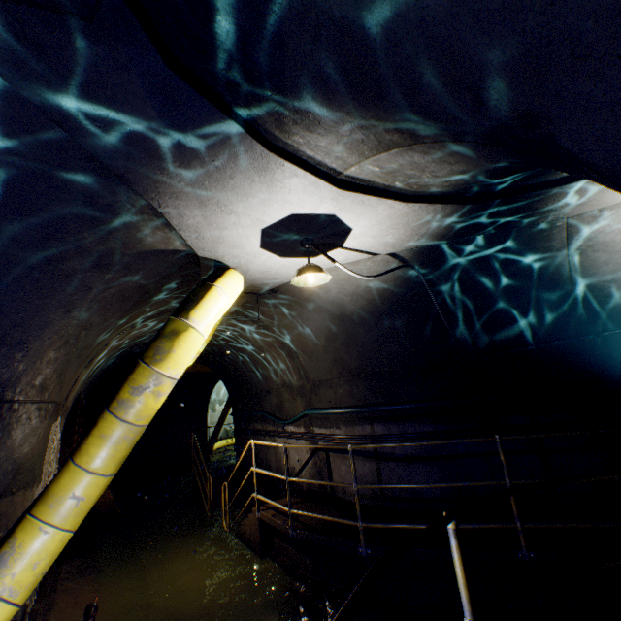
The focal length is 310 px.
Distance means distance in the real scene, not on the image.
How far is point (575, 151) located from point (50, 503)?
399 centimetres

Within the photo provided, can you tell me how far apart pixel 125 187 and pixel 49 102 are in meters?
0.86

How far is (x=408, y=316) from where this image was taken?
5262mm

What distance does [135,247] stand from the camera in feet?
10.9

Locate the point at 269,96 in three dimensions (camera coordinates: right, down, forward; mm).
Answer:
(-255, -1324, 1922)

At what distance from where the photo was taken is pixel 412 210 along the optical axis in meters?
3.30

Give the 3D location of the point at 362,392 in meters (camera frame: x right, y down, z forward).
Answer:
(0.98, 1.54, 5.84)

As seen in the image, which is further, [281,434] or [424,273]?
[281,434]

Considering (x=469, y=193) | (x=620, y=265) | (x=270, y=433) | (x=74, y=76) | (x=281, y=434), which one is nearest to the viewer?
(x=74, y=76)

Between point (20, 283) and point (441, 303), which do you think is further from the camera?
point (441, 303)

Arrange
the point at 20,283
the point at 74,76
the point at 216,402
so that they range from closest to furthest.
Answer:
the point at 74,76 < the point at 20,283 < the point at 216,402

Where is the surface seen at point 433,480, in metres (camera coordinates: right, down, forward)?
(2.01, 2.79, 5.09)

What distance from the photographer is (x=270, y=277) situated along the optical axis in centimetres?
468

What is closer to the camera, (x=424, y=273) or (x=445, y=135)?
(x=445, y=135)

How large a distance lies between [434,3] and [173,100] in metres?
1.49

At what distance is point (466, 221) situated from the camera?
3672 millimetres

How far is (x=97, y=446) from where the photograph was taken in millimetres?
2695

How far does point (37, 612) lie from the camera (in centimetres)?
390

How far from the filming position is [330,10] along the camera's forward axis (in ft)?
4.18

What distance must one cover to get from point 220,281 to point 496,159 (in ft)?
8.94

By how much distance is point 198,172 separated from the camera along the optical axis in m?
2.43

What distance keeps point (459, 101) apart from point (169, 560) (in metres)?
8.69

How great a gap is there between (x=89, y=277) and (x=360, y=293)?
368cm
